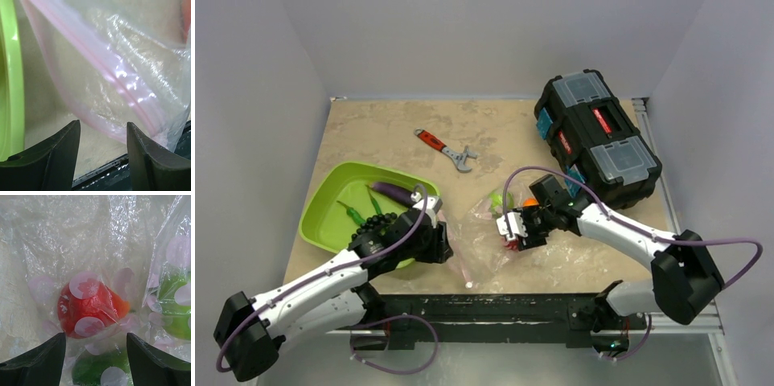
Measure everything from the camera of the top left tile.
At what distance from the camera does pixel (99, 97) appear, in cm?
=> About 21.6 cm.
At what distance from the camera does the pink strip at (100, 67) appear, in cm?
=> About 21.0 cm.
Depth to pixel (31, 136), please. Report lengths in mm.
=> About 204 mm.
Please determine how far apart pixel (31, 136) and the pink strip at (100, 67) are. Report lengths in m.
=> About 0.113 m.
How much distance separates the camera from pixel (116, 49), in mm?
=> About 212 mm.
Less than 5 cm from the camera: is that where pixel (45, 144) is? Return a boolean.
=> False
